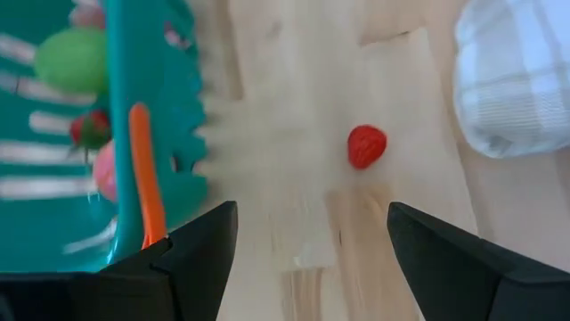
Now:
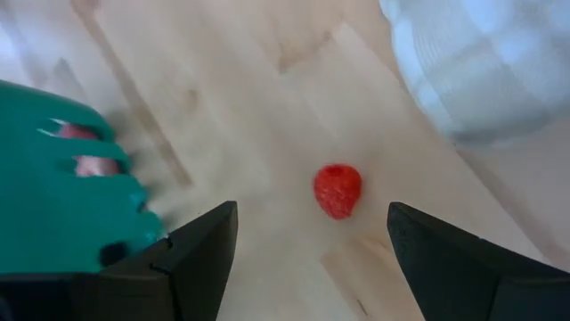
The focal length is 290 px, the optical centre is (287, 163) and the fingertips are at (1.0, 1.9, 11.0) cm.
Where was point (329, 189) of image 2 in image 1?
[360, 143]
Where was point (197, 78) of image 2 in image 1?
[286, 18]
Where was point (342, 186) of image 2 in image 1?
[371, 145]
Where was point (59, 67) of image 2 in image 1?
out of view
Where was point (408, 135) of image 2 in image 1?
[433, 126]
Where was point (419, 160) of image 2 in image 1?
[432, 147]
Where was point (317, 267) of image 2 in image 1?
[319, 198]
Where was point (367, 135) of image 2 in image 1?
[404, 114]
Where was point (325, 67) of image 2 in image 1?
[394, 55]
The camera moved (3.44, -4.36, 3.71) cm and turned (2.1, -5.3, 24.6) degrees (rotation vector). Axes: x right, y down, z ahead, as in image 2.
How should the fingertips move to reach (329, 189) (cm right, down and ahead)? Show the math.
Match in image 1: (360, 143)
Lens distortion: small
Without the rotation = (360, 143) rotated by (-2.1, 5.3, -24.6) degrees = (375, 118)
Parallax in y = 118 - 189 = -71 px
Pixels from centre = 118 - 163 = -45 px
Depth = (focal length * move down - pixels from centre * move ahead) / parallax = (290 * (-4.36) - (-45) * 3.71) / (-71) = (-1264.4 - (-166.95)) / (-71) = -1097.45 / (-71) = 15.5 cm
Right of the camera = (x - centre x) * depth / focal length = (329 - 287) * 15.5 / 290 = 2.2 cm
Down from the camera = (y - centre y) * depth / focal length = (189 - 163) * 15.5 / 290 = 1.4 cm
Offset = (right, down, depth) - fingertips = (2.2, 1.4, 15.5) - (1.0, 1.9, 11.0) = (1.2, -0.5, 4.5) cm
Would the fingertips close on that exact spot? no
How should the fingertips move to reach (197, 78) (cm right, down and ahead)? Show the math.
Match in image 1: (286, 18)
Lens distortion: small
Without the rotation = (286, 18) rotated by (-2.1, 5.3, -24.6) degrees = (255, 39)
Parallax in x = 255 - 197 = 58 px
Pixels from centre = 255 - 287 = -32 px
Depth = (focal length * move right - pixels from centre * move ahead) / parallax = (290 * 3.44 - (-32) * 3.71) / 58 = (997.6 - (-118.72)) / 58 = 1116.32 / 58 = 19.2 cm
Right of the camera = (x - centre x) * depth / focal length = (197 - 287) * 19.2 / 290 = -6.0 cm
Down from the camera = (y - centre y) * depth / focal length = (78 - 163) * 19.2 / 290 = -5.6 cm
Offset = (right, down, depth) - fingertips = (-6.0, -5.6, 19.2) - (1.0, 1.9, 11.0) = (-7.0, -7.5, 8.2) cm
Would the fingertips close on that exact spot? no
